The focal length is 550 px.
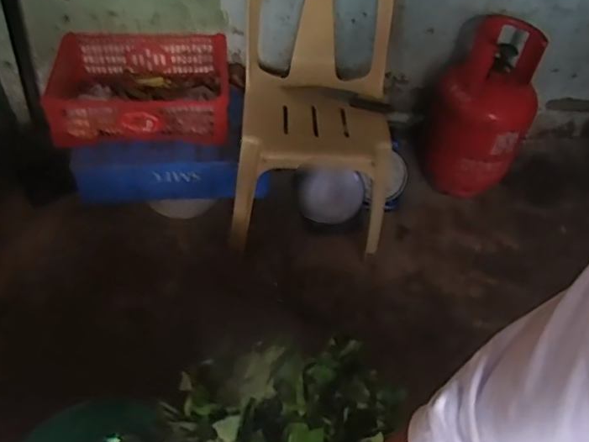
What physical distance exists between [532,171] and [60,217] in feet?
5.174

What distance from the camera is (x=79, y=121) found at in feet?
4.484

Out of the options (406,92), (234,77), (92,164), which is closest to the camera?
(92,164)

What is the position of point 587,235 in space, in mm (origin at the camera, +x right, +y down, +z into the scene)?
(929, 43, 1725)

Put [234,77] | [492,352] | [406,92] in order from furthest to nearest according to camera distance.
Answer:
[406,92], [234,77], [492,352]

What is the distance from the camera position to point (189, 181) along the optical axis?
1429mm

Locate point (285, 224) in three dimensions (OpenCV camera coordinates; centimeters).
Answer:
(-2.6, 0.7, 160.7)

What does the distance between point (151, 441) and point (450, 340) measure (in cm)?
77.9

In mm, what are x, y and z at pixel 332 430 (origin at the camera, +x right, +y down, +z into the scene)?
(57, 308, 854)

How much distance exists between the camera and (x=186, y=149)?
4.590ft

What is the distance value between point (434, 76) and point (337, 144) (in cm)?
51.1

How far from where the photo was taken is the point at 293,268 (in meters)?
1.550

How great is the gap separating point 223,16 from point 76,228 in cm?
73.5

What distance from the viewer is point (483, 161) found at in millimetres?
1599

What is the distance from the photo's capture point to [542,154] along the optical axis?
1952 mm

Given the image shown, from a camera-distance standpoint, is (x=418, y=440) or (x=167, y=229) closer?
(x=418, y=440)

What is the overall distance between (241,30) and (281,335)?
0.847m

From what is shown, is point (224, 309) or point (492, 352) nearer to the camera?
point (492, 352)

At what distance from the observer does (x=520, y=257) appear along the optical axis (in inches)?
64.69

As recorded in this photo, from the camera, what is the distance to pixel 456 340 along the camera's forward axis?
143.8 cm

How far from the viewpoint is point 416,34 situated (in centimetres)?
154.4

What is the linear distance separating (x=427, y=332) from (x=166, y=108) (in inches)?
34.96

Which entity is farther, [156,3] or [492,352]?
[156,3]
